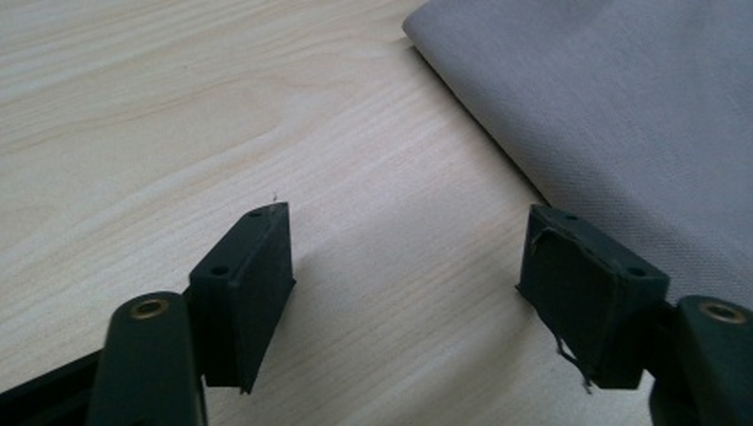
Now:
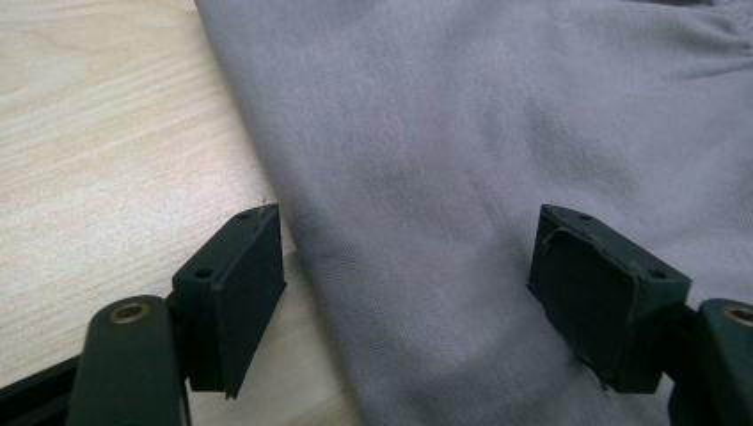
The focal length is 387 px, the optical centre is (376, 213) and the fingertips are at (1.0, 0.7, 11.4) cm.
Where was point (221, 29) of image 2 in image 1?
[453, 51]
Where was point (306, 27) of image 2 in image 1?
[539, 38]
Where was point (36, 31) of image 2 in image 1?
[271, 76]
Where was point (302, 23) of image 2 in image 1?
[534, 35]
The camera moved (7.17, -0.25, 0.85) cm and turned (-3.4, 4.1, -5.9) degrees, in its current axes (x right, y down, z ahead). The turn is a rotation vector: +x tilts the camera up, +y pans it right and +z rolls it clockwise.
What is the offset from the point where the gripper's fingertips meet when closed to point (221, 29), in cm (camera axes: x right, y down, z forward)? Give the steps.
In image 1: (453, 51)
Lens distortion: small
With the camera's turn undone = (453, 51) rotated by (3.4, -4.1, 5.9) degrees = (444, 33)
Parallax in x = 444 − 221 = 223 px
Pixels from centre = 444 − 376 = 68 px
Depth = (focal length × move right − pixels from centre × move ahead) / parallax = (387 × 7.17 − 68 × 0.85) / 223 = (2774.79 − 57.8) / 223 = 2716.99 / 223 = 12.2 cm
Right of the camera ≈ -5.0 cm
Down from the camera ≈ -5.9 cm
From the fingertips = (right, down, depth) − fingertips = (-5.0, -5.9, 12.2) − (1.0, 0.7, 11.4) = (-6.0, -6.6, 0.8) cm
Between the fingers? no
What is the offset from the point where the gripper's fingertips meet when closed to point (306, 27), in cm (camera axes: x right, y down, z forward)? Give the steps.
In image 1: (539, 38)
Lens distortion: small
With the camera's turn undone = (539, 38) rotated by (3.4, -4.1, 5.9) degrees = (529, 32)
Parallax in x = 529 − 306 = 223 px
Pixels from centre = 529 − 376 = 153 px
Depth = (focal length × move right − pixels from centre × move ahead) / parallax = (387 × 7.17 − 153 × 0.85) / 223 = (2774.79 − 130.05) / 223 = 2644.74 / 223 = 11.9 cm
Right of the camera = (x − centre x) × depth / focal length = (306 − 376) × 11.9 / 387 = -2.2 cm
Down from the camera = (y − centre y) × depth / focal length = (27 − 213) × 11.9 / 387 = -5.7 cm
From the fingertips = (right, down, depth) − fingertips = (-2.2, -5.7, 11.9) − (1.0, 0.7, 11.4) = (-3.2, -6.4, 0.5) cm
Between the fingers? no
